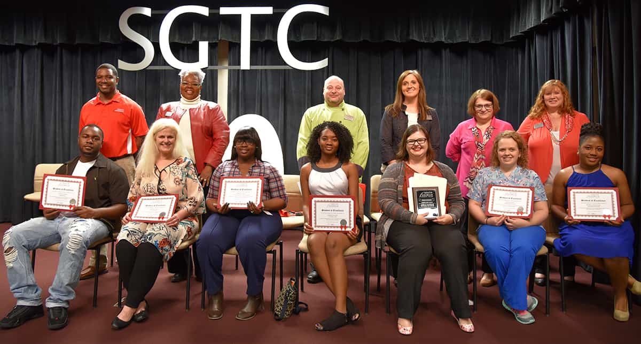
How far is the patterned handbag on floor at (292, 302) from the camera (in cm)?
278.5
